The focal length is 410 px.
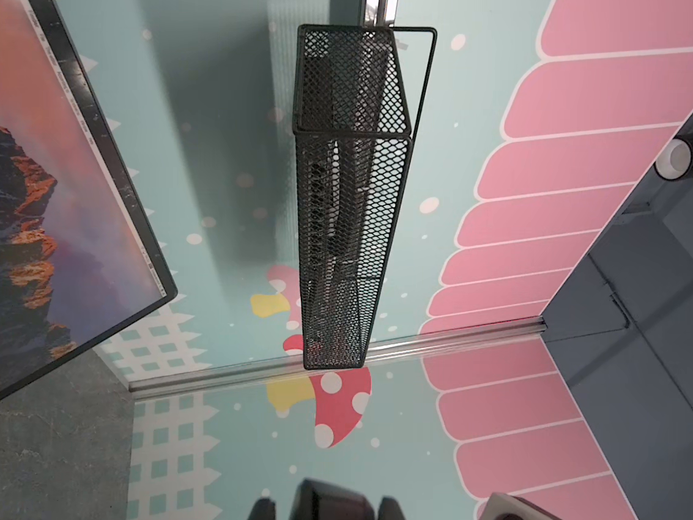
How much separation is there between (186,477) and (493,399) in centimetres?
65.9

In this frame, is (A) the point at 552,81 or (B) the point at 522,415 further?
(B) the point at 522,415

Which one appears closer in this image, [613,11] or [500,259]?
[613,11]

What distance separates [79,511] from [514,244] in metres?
0.81

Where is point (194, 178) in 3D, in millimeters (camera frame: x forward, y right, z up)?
(501, -189, 93)

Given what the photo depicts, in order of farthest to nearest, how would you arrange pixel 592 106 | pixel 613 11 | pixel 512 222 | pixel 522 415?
pixel 522 415 > pixel 512 222 > pixel 592 106 > pixel 613 11

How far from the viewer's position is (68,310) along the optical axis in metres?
0.35

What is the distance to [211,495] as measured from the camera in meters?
0.73

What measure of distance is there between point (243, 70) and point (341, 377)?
65.3cm

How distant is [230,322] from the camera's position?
751 mm

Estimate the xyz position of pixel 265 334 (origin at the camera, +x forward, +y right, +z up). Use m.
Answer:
(0.810, -0.165, -0.143)

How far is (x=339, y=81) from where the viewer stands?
0.33 m

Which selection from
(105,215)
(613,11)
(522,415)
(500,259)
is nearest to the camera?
(105,215)

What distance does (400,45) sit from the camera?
397mm

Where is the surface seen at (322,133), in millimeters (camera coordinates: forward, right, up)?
(287, -18, 81)

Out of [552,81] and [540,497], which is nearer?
[552,81]

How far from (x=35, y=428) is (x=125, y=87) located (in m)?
0.37

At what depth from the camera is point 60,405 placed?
506 millimetres

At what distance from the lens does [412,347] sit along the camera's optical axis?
0.96m

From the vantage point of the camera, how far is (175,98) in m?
0.43

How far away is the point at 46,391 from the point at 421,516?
65.1cm

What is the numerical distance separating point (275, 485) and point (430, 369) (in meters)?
0.41

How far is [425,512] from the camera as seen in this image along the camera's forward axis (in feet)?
2.46
